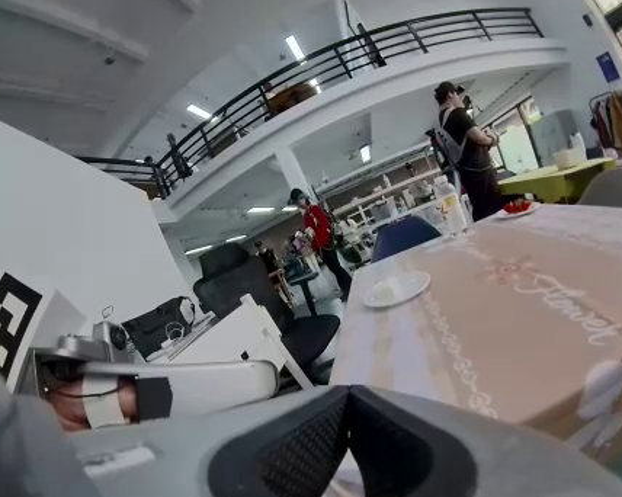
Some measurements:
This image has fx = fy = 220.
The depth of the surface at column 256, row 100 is 3.38 m.
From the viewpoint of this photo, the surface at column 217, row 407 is 0.09 m away.
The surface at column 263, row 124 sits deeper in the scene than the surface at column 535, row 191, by 1.93 m.
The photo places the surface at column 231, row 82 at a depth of 3.66 m.
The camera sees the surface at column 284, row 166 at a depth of 3.19 m.
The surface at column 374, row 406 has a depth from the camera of 0.07 m.
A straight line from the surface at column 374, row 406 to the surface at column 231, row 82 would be 5.04 m long.
